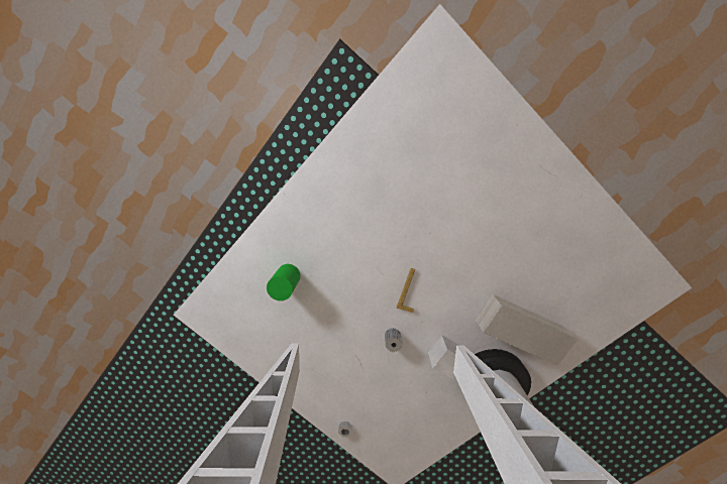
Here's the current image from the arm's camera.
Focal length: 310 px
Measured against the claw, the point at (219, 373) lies left.
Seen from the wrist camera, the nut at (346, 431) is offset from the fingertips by 0.6 inches to the left.
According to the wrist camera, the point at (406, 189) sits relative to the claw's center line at 2.1 inches up.
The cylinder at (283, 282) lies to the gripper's left.
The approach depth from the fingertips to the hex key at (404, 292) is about 9.8 inches.
